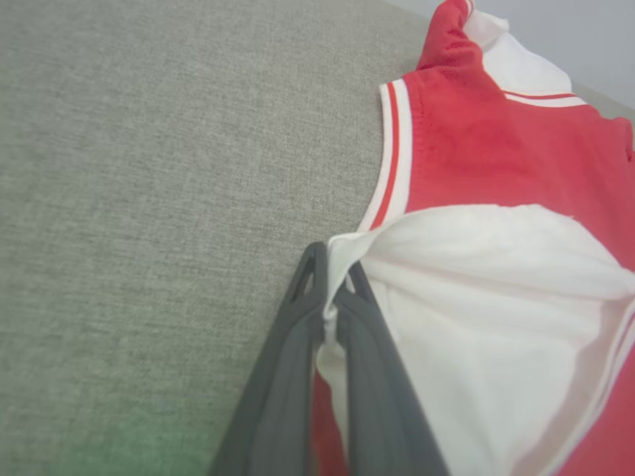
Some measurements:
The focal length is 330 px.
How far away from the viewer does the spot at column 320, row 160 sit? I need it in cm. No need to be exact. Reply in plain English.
The spot at column 320, row 160 lies at roughly 15 centimeters from the camera.
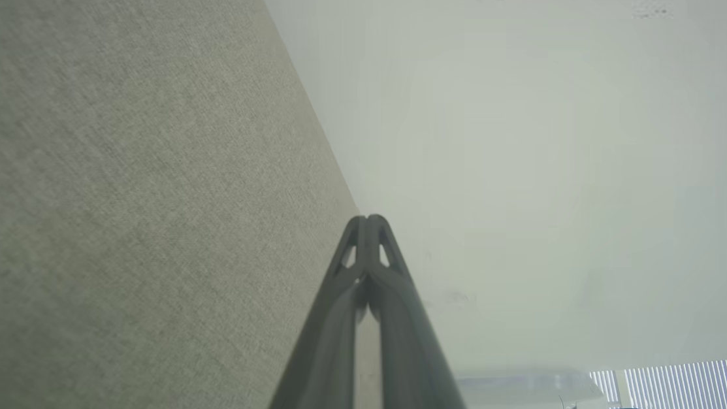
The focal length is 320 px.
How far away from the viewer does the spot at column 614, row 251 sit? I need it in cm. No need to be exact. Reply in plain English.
The spot at column 614, row 251 lies at roughly 73 centimeters from the camera.
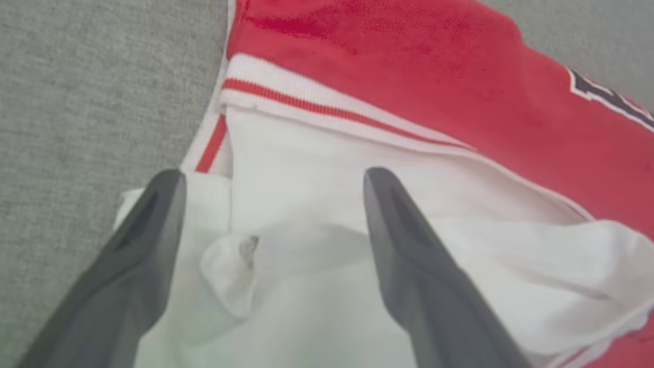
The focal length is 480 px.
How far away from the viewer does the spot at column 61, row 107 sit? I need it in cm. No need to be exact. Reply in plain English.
The spot at column 61, row 107 lies at roughly 13 centimeters from the camera.
